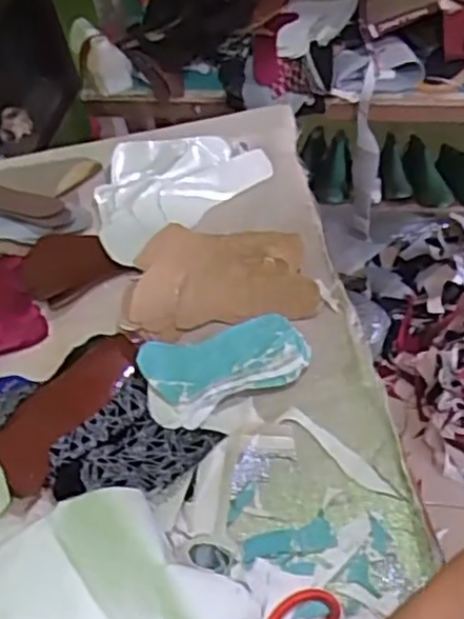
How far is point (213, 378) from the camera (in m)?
0.754
